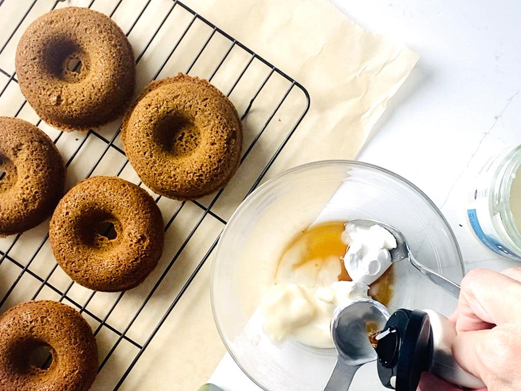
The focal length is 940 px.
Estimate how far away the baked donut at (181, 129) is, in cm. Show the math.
Endpoints: (181, 73), (181, 200)
Actual size: about 8.1 cm
Size in the image = 200 - 73 = 127 px
Depth = focal length * actual size / size in the image = 940 * 8.1 / 127 = 60.0 cm
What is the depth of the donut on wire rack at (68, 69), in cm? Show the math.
Endpoints: (75, 6), (75, 131)
Actual size: about 8.1 cm
Size in the image = 131 - 6 = 125 px
Depth = focal length * actual size / size in the image = 940 * 8.1 / 125 = 60.9 cm
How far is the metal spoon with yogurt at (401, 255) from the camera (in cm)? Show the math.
Endpoints: (367, 220), (456, 298)
Actual size: about 7.1 cm
Size in the image = sqrt((456 - 367)^2 + (298 - 220)^2) = 118 px
Depth = focal length * actual size / size in the image = 940 * 7.1 / 118 = 56.6 cm
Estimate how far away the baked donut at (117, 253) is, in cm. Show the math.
Endpoints: (106, 175), (106, 292)
Actual size: about 7.6 cm
Size in the image = 292 - 175 = 117 px
Depth = focal length * actual size / size in the image = 940 * 7.6 / 117 = 61.1 cm
